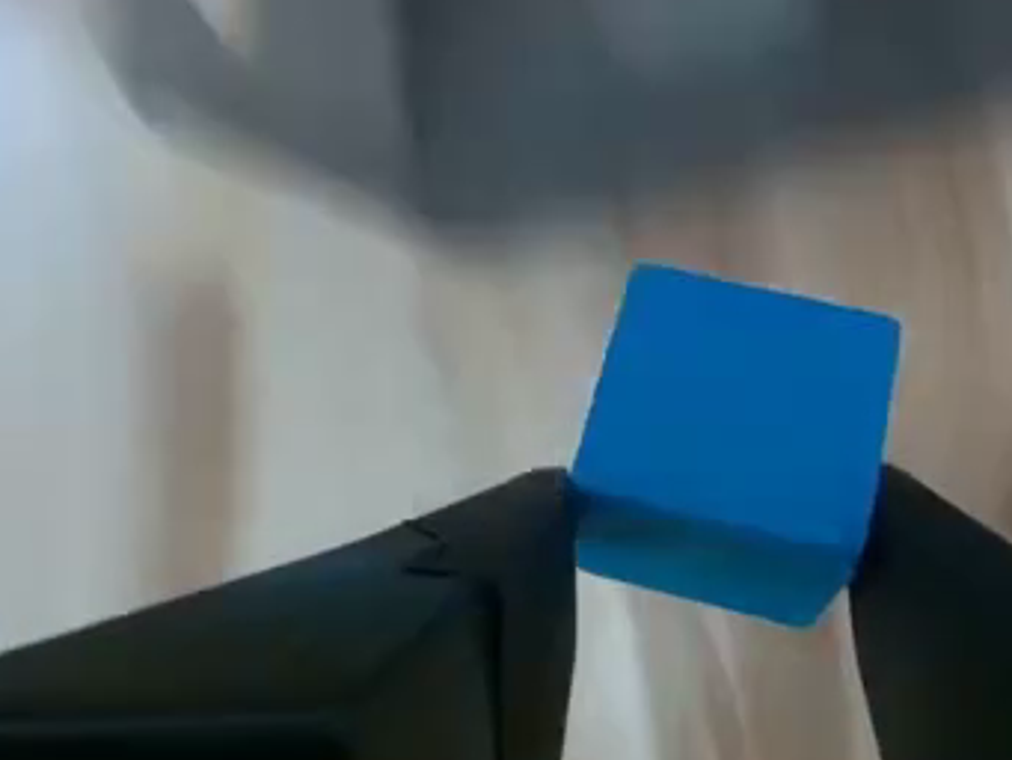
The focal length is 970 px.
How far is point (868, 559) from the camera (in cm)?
9.0
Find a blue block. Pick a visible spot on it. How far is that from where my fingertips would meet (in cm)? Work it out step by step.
Where the fingertips would meet: pixel (701, 520), depth: about 11.0 cm
Blue block: pixel (725, 476), depth: about 9.6 cm
Forward = object depth - fingertip depth = 9.6 - 11.0 = -1.4 cm
Right of the fingertips: about 0.1 cm
Down from the fingertips: about -0.7 cm
Total distance = sqrt(forward^2 + right^2 + down^2) = sqrt((-1.4)^2 + 0.1^2 + (-0.7)^2) = 1.6 cm
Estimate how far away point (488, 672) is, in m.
0.066
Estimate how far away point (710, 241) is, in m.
0.192
